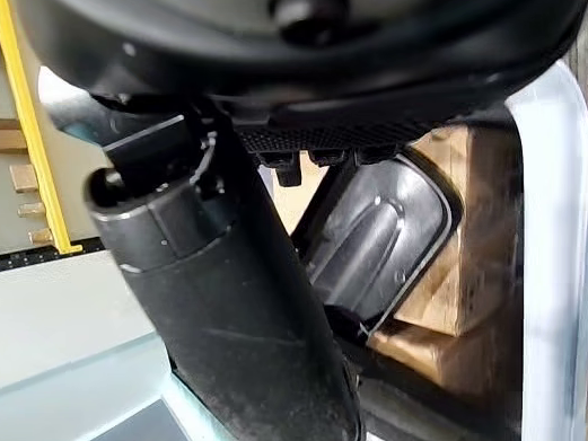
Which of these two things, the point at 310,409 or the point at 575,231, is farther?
the point at 575,231

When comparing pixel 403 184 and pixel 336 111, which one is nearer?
pixel 336 111

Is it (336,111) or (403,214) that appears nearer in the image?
(336,111)

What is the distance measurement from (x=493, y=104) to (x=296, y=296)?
0.052m

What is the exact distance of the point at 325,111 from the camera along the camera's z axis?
0.203ft

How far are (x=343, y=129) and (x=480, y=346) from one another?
1.225 feet

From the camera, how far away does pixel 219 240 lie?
0.198 ft

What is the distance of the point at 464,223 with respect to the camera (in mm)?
316

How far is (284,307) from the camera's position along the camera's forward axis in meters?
0.068

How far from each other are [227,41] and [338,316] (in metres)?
0.357

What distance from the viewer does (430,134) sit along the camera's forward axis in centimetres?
31.0

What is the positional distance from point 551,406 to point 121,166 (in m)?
0.275

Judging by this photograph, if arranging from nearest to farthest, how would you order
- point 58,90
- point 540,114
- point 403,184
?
point 58,90, point 540,114, point 403,184

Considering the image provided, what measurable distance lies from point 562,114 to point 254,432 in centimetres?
20.6

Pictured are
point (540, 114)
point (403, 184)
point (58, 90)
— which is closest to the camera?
point (58, 90)

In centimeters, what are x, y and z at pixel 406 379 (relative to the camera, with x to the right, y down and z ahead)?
(11.2, 16.0, 33.7)

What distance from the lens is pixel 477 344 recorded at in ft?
1.170

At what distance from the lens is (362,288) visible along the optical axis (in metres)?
0.350

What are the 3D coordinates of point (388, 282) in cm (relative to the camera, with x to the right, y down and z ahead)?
(9.2, 6.1, 33.3)

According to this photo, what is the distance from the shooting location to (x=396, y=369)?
346mm

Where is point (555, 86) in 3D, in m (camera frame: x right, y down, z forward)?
(0.131, -0.067, 0.179)

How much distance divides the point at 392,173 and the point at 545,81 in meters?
0.148

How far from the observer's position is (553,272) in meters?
0.193
